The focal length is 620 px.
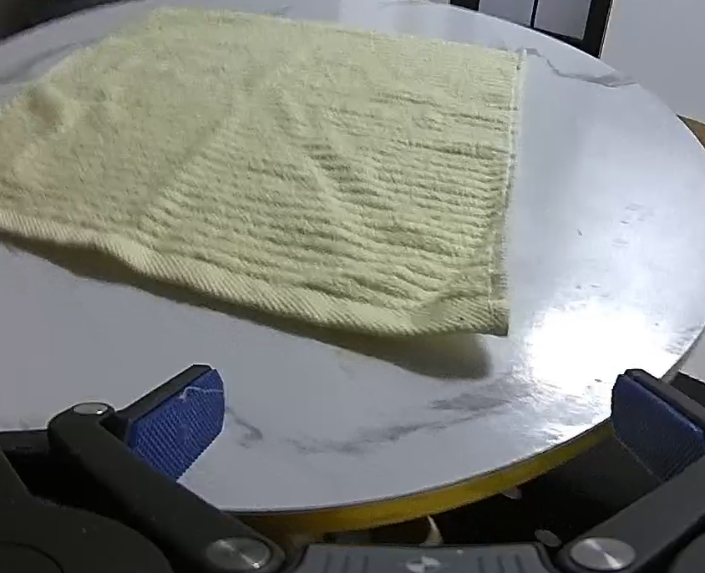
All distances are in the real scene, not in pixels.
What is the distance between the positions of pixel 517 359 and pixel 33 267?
19.5 cm

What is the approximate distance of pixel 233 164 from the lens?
0.30 m

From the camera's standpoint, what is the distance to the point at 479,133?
1.122 ft

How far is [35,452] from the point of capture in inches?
3.19

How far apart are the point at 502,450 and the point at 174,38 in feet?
1.33

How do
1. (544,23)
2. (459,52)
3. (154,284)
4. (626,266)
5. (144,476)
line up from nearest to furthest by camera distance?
(144,476) < (154,284) < (626,266) < (459,52) < (544,23)

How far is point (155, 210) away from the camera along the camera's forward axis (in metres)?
0.27

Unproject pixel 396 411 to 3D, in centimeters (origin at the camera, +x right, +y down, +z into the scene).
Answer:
(1.3, 4.0, 19.3)

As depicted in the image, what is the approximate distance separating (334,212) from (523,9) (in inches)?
102.31

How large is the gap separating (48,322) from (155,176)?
4.02 inches

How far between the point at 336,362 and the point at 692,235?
197 millimetres

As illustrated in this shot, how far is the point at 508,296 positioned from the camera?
0.24 m

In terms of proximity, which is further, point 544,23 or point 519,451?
point 544,23

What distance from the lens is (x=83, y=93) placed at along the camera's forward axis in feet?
1.19

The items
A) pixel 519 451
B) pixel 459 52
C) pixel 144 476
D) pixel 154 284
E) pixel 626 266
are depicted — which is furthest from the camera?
pixel 459 52

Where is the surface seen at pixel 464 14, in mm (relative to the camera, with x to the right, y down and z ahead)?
(105, -263, 552)

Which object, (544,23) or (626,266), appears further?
(544,23)

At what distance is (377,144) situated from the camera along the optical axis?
32.4 cm

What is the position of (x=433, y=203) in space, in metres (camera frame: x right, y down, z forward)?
(0.037, -0.038, 0.284)

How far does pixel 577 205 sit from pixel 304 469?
0.645 ft

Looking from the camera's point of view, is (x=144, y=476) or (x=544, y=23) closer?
(x=144, y=476)

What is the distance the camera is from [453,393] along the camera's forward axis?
0.20 m

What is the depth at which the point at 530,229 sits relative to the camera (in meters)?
0.28
